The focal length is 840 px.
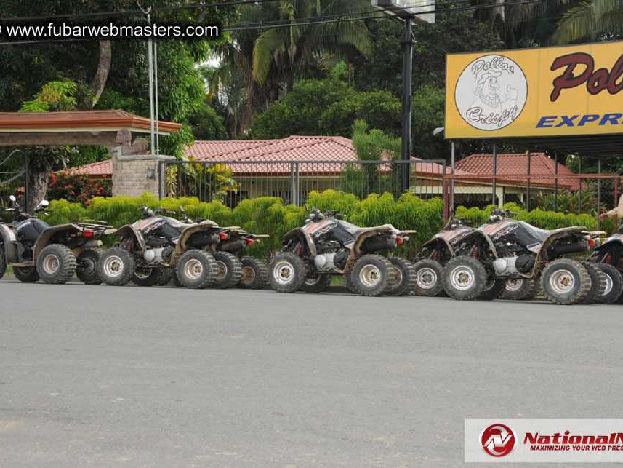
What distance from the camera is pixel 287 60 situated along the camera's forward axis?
4460 cm

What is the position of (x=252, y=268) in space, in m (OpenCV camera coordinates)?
(-1.00, 0.59, 14.24)

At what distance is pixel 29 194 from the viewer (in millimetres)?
25831

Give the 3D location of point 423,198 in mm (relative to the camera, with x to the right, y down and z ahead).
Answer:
(2319, -738, 17323)

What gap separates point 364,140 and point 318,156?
10.3 m

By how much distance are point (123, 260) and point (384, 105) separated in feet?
79.6

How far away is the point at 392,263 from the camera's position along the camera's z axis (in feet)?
42.2

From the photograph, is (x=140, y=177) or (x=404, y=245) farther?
(x=140, y=177)

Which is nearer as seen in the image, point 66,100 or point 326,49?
point 66,100

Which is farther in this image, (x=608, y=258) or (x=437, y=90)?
(x=437, y=90)

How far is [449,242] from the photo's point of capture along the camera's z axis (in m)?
12.8

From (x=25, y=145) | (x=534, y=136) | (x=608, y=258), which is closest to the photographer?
(x=608, y=258)

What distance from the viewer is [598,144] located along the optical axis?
67.0 ft

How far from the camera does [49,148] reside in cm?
2478

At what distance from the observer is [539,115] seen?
1672cm

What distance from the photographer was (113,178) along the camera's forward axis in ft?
61.2

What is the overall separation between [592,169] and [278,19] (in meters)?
17.7

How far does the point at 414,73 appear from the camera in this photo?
4068cm

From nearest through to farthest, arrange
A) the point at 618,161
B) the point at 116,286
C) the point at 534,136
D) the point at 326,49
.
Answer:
the point at 116,286 < the point at 534,136 < the point at 618,161 < the point at 326,49

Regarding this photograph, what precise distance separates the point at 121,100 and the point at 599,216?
18.7 meters

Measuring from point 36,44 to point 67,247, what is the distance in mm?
12831

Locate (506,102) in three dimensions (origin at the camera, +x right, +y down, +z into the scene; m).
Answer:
(3.94, -2.65, 16.91)

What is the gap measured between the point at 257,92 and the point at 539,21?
623 inches
